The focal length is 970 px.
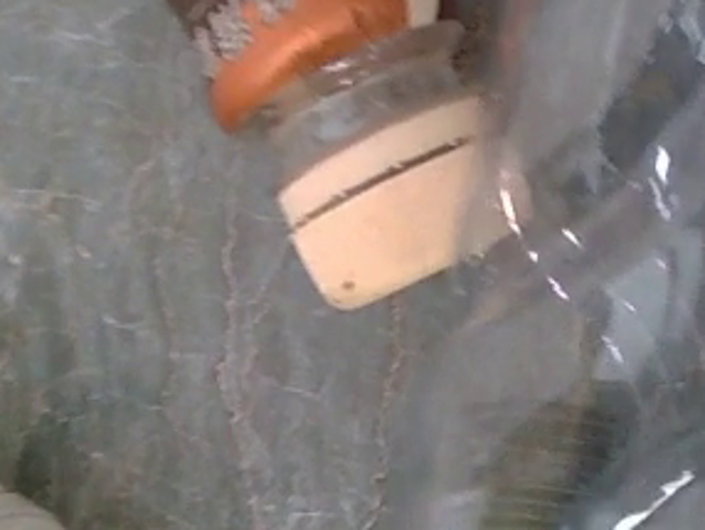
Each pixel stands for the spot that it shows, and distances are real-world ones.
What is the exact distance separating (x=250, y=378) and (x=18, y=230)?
6.4cm

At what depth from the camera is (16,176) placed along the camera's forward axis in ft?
0.66

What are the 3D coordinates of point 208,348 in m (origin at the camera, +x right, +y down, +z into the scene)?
(-0.026, 0.015, 0.177)

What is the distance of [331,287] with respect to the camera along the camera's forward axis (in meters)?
0.13

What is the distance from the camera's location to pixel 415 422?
15.5 cm

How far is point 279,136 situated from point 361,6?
0.02 m

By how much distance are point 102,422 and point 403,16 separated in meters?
0.11

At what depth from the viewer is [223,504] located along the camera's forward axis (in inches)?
7.02

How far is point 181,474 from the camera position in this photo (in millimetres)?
183

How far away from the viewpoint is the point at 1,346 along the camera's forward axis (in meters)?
0.21

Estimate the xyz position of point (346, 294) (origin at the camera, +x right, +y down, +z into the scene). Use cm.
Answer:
(-0.1, 0.4, 12.6)

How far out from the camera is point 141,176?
183 millimetres

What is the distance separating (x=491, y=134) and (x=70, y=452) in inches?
4.65

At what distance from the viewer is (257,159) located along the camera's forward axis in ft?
0.55

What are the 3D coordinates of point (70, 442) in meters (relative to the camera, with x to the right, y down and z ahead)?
(-0.056, 0.036, 0.199)

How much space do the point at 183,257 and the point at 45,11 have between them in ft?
0.19

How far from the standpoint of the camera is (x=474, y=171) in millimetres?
122

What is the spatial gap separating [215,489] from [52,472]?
0.04 m
